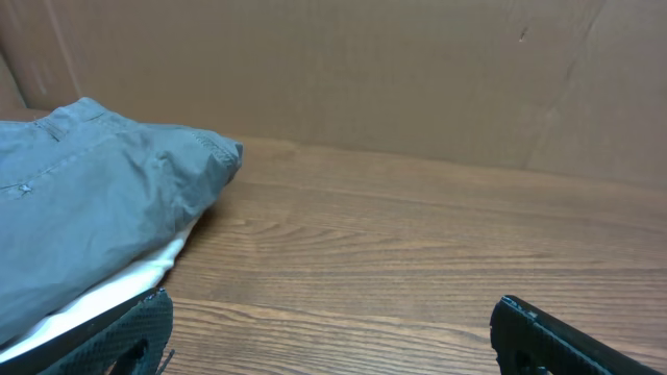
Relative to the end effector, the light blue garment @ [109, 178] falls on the left.
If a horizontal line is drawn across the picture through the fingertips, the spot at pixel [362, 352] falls below it.
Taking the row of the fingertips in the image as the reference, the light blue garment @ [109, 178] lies above it.
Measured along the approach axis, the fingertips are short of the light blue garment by 0.188 metres.
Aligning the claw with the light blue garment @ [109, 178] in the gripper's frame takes 0.190 metres to the left and 0.045 metres down.
